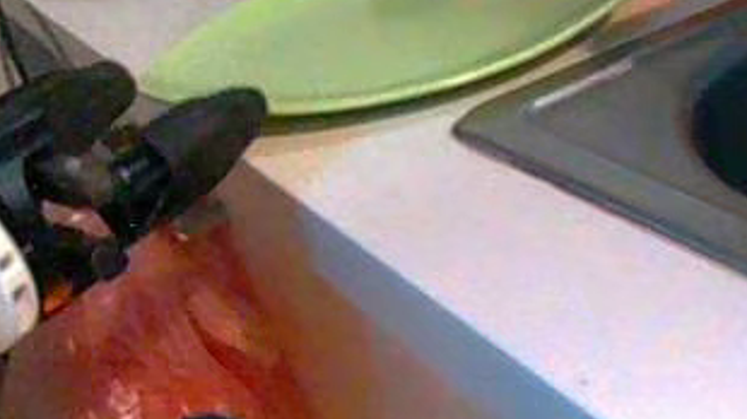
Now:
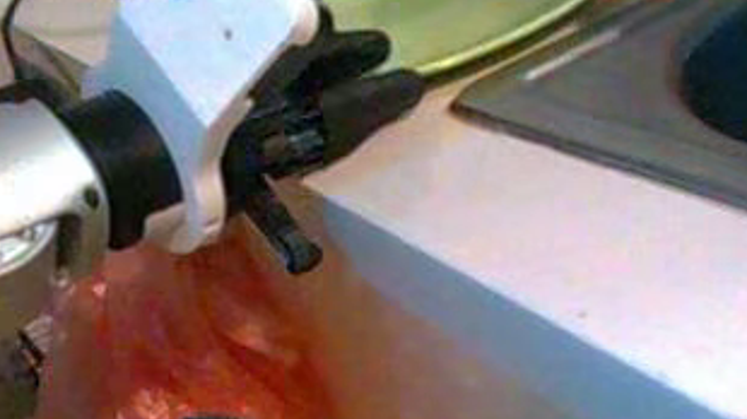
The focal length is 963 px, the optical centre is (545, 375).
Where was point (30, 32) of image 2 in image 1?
out of view
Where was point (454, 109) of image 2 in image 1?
[457, 132]
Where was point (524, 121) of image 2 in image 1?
[528, 153]
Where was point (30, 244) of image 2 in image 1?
moved
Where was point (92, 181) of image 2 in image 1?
moved
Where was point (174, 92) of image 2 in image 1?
moved
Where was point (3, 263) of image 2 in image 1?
moved
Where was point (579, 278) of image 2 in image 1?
[578, 335]
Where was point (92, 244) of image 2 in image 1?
moved
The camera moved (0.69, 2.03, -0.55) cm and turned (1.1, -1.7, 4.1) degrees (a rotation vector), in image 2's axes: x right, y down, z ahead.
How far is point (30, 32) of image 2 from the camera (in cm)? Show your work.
In image 1: out of view, so can't triangulate
Depth ≈ 70.4 cm
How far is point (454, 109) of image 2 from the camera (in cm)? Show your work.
In image 1: (457, 132)
Lens distortion: small
Without the rotation = (457, 132) rotated by (-1.1, 1.7, -4.1) degrees = (470, 158)
Shift in y = 158 - 109 = 49 px
Pixels from centre = 158 - 375 = -217 px
Depth = (focal length * move down - pixels from centre * move ahead) / shift = (963 * 2.03 - (-217) * (-0.55)) / 49 = (1954.89 - 119.35) / 49 = 1835.54 / 49 = 37.5 cm
